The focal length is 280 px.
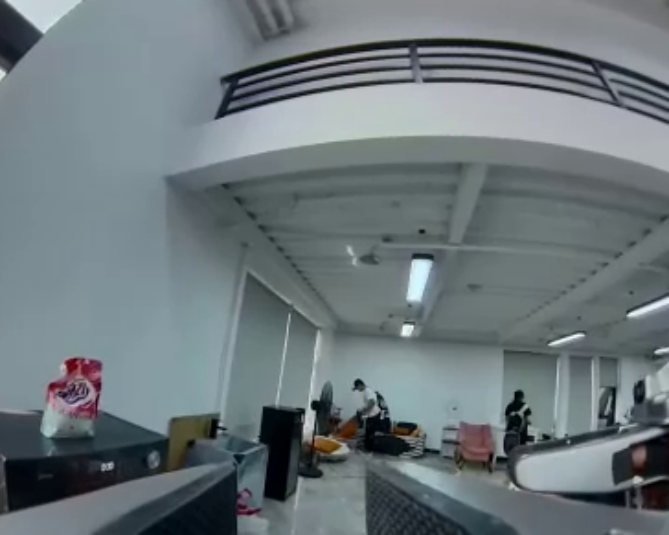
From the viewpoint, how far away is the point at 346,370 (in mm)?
5472

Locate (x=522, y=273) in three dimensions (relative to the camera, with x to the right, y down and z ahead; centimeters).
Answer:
(228.2, -2.1, 313.3)

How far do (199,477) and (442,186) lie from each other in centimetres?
231.7

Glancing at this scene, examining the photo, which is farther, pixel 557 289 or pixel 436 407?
pixel 436 407

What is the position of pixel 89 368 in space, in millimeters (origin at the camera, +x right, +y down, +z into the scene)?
(-832, 302, 685)

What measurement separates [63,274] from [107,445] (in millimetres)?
980

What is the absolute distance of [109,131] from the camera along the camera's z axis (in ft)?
4.312

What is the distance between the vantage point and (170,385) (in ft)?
5.487

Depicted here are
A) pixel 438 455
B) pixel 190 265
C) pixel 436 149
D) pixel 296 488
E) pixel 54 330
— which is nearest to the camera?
pixel 54 330

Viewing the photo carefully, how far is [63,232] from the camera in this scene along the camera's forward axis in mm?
1049

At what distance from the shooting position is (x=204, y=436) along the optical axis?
6.263 ft

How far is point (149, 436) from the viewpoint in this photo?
74.8cm

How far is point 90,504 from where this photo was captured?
0.140 feet

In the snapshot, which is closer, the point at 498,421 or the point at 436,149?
the point at 436,149

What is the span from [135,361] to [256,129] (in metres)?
1.672

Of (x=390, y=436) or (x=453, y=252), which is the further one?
(x=390, y=436)

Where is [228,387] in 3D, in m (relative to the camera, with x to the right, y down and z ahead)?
(-1.118, 1.241, 2.599)

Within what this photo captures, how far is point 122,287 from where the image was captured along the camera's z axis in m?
1.391

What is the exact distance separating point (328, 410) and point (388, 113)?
12.089 ft

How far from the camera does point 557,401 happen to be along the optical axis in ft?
15.504

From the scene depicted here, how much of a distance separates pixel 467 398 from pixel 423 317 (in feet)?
7.060

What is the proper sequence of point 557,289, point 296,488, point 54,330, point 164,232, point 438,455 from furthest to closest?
point 438,455 → point 557,289 → point 296,488 → point 164,232 → point 54,330

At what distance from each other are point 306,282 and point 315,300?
568 mm
